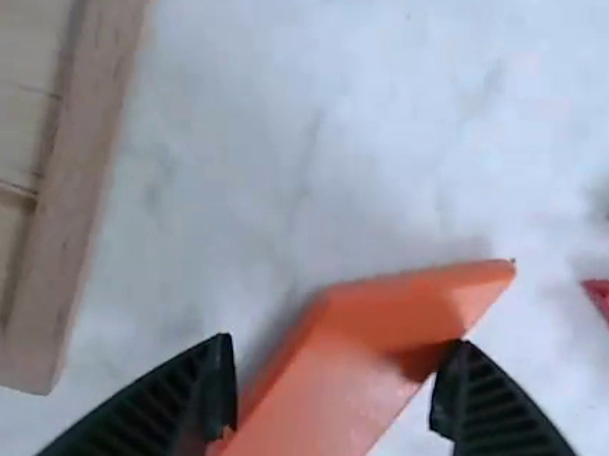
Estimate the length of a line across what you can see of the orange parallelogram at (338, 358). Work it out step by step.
True span ≈ 2.6 cm
Opposite edges: (297, 323), (400, 410)
Apparent span = √((400 − 297)² + (410 − 323)²) = 135 px
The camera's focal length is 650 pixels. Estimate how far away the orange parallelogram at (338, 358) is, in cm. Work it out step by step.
Distance from the camera = focal length × true span / apparent span = 650 × 2.6 / 135 = 12.5 cm
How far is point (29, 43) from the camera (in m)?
0.112
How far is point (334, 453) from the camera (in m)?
0.125
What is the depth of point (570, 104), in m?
0.115
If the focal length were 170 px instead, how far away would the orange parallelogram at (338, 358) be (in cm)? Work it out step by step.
Distance from the camera = focal length × true span / apparent span = 170 × 2.6 / 135 = 3.3 cm
